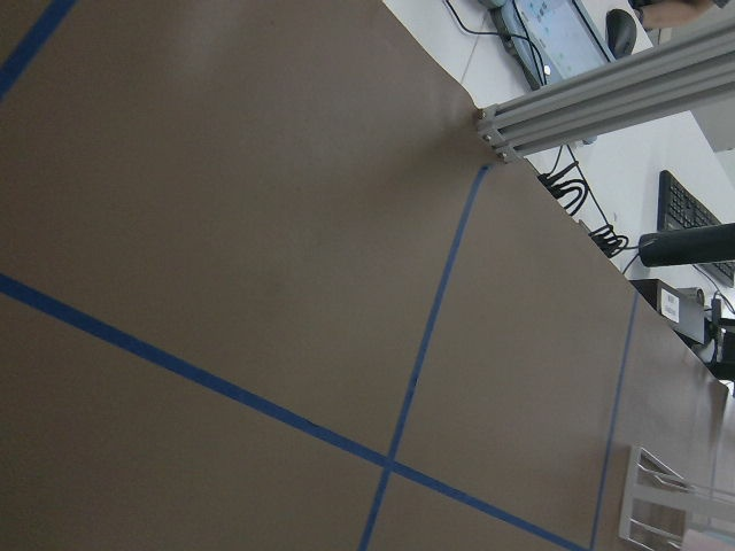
closer to camera: point 571,138 or point 602,32?
1: point 571,138 2: point 602,32
Answer: 1
Let me know the depth of point 64,158.
1: 57.0 cm 2: 34.3 cm 3: 12.5 cm 4: 20.7 cm
Answer: 2
Depth reading at point 639,509?
1: 48.0 cm 2: 28.7 cm 3: 80.2 cm
Answer: 3
Compute the depth of point 62,134 in camera coordinates.
1: 34.3 cm 2: 52.3 cm
Answer: 1
What's the camera depth reading for point 325,177?
1: 47.5 cm 2: 24.3 cm
Answer: 1
How far into the scene is point 200,425, counting from the camera?
1: 18.6 cm 2: 38.8 cm
Answer: 2
